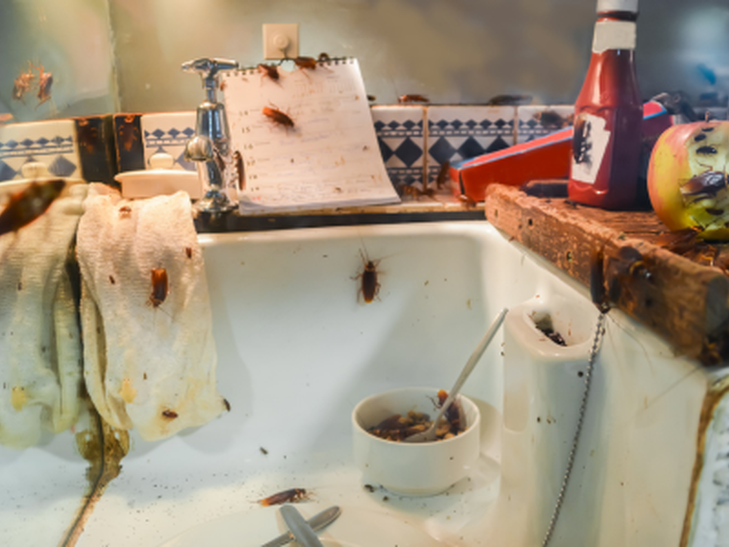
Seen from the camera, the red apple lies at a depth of 14.9 inches.
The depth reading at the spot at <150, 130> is 28.9 inches.
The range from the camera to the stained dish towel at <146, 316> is 21.7 inches.
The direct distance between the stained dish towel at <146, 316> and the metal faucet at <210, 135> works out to 7.8 inches.
